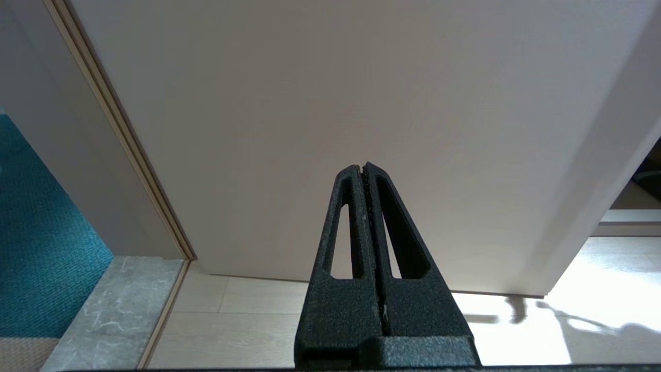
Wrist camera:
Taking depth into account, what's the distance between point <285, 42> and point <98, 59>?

About 13.3 inches

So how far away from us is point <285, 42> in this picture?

About 20.8 inches

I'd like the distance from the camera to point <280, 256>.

About 35.1 inches

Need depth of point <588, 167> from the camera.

About 24.2 inches

